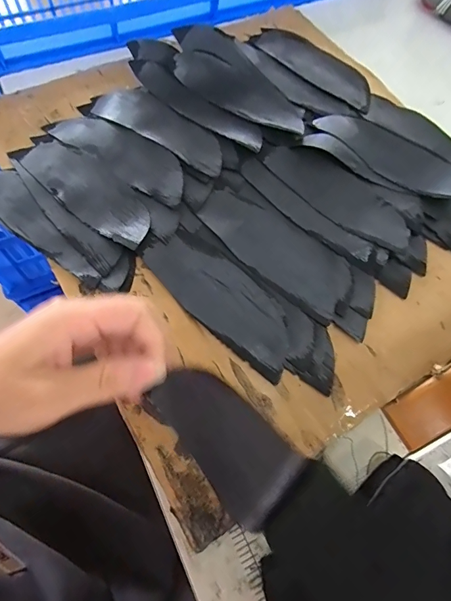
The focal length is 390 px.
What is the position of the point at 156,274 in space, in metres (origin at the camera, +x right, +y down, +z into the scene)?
(-0.051, -0.019, 0.282)

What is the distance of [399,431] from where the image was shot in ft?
0.810

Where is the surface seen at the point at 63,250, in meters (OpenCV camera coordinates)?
(-0.118, -0.036, 0.280)

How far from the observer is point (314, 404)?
0.247 m

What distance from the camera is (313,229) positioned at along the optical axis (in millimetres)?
300

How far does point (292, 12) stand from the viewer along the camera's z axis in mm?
436

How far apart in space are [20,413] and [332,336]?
0.190m

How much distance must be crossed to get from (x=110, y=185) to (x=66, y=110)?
107 mm

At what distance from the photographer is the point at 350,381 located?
254mm

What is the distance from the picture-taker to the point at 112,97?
34.5cm

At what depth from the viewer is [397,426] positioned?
248 millimetres

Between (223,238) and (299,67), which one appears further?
(299,67)

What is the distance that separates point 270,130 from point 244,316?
0.578 feet

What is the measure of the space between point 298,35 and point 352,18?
87 millimetres

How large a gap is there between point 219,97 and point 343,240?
17.9 centimetres

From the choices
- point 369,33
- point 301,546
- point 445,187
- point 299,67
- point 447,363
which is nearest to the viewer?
point 301,546

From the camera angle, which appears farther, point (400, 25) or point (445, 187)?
point (400, 25)

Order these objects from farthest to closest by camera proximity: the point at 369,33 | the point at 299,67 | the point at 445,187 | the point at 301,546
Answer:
the point at 369,33, the point at 299,67, the point at 445,187, the point at 301,546

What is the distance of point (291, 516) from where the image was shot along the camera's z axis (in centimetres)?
22.1

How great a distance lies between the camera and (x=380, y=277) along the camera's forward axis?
0.939ft

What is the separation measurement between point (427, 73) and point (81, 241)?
15.45 inches

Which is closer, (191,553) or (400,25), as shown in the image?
(191,553)

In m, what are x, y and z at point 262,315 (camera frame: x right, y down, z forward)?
(0.026, 0.011, 0.267)
